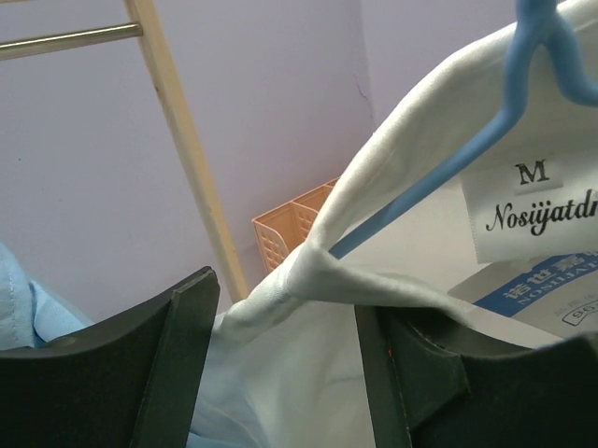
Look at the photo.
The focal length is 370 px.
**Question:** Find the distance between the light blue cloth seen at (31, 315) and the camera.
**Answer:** 15.4 cm.

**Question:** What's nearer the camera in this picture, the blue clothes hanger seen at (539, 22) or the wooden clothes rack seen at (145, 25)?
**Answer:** The blue clothes hanger.

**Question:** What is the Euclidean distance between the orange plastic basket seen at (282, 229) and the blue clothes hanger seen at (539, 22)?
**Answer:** 58.6 cm.

